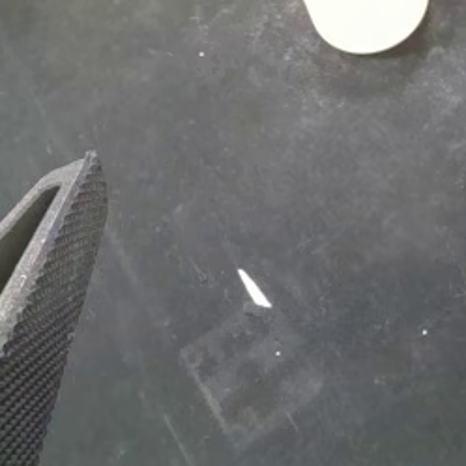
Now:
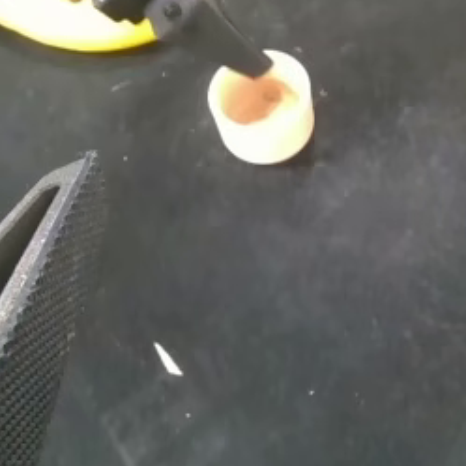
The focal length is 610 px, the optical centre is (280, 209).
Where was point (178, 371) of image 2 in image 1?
[266, 302]
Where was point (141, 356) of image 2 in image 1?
[224, 284]
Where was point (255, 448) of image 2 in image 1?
[356, 394]
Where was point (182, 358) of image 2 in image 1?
[271, 287]
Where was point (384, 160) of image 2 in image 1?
out of view
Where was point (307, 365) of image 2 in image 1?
[420, 299]
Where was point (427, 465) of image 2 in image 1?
out of view
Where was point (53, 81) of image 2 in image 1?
out of view
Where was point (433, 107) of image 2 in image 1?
out of view
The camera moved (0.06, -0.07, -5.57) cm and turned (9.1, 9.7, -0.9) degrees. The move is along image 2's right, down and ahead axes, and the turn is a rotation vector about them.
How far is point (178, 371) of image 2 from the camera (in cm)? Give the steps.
Match in image 1: (266, 302)
Lens distortion: small
Corrected for the turn = (266, 302) rotated by (-9.1, -9.7, 0.9) degrees = (156, 406)
Parallax in y = 406 - 371 = 35 px
Pixels from centre = 406 - 209 = 197 px
Depth = (focal length * move down - pixels from centre * move ahead) / parallax = (610 * (-0.07) - 197 * (-5.57)) / 35 = (-42.7 - (-1097.29)) / 35 = 1054.59 / 35 = 30.1 cm
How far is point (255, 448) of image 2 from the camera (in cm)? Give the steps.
Match in image 1: (356, 394)
Lens distortion: small
Corrected for the turn = (356, 394) rotated by (-9.1, -9.7, 0.9) degrees = (250, 505)
Parallax in y = 505 - 448 = 57 px
Pixels from centre = 505 - 209 = 296 px
Depth = (focal length * move down - pixels from centre * move ahead) / parallax = (610 * (-0.07) - 296 * (-5.57)) / 57 = (-42.7 - (-1648.72)) / 57 = 1606.02 / 57 = 28.2 cm
